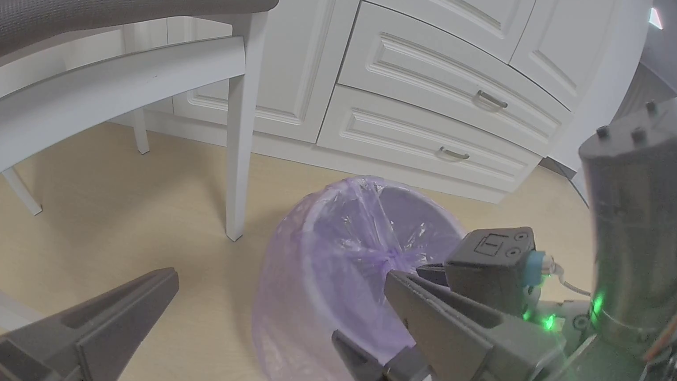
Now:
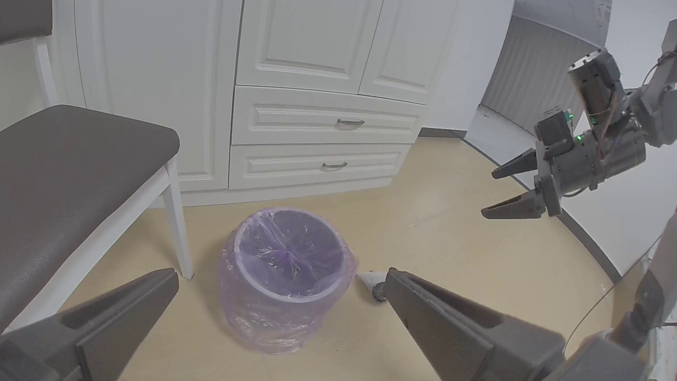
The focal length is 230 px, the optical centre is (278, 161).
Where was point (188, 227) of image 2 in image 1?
[253, 176]
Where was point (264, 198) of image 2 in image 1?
[354, 171]
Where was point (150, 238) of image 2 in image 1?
[202, 176]
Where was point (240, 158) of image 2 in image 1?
[343, 106]
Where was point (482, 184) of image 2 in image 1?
[582, 239]
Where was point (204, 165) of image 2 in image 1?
[294, 104]
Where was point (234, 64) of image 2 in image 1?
out of view
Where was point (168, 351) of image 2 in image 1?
[170, 324]
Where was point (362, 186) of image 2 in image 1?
[471, 194]
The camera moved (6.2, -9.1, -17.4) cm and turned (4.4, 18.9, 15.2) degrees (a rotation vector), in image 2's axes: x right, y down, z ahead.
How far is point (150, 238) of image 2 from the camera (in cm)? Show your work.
Same point in image 1: (202, 176)
Lens distortion: too large to triangulate
Depth ≈ 65.8 cm
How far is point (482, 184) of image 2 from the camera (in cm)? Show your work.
Same point in image 1: (582, 239)
Lens distortion: too large to triangulate
Depth ≈ 130.3 cm
